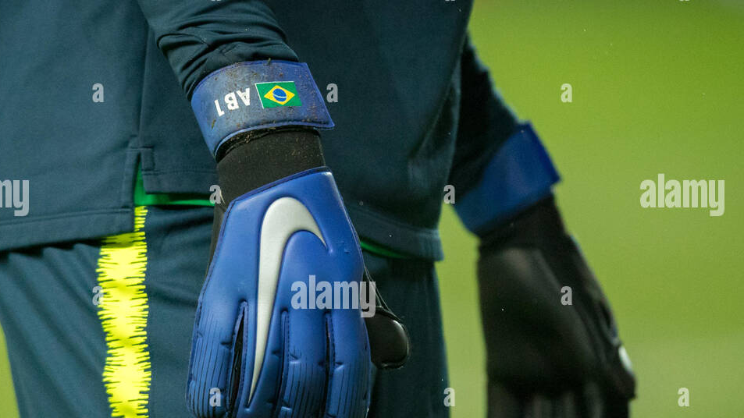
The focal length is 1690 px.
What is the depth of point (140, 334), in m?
1.21
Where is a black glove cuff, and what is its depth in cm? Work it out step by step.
Position in the image: (262, 163)
Edge pixels: (214, 206), (315, 130)
Size in the image = √((315 - 214)² + (206 - 130)²) = 126 px
Real size ≈ 8.4 cm
Distance = focal length · real size / size in the image = 1690 · 8.4 / 126 = 112.7 cm
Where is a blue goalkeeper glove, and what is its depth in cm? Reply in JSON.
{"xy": [281, 274], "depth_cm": 110.8}
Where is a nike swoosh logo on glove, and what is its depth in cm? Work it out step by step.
Position in the image: (272, 262)
Edge pixels: (249, 402), (290, 196)
Size in the image = √((290 - 249)² + (402 - 196)²) = 210 px
Real size ≈ 13.8 cm
Distance = focal length · real size / size in the image = 1690 · 13.8 / 210 = 111.1 cm
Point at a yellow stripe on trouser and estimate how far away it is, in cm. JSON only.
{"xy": [127, 382], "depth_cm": 121.0}
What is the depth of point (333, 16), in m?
1.28
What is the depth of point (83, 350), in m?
1.23
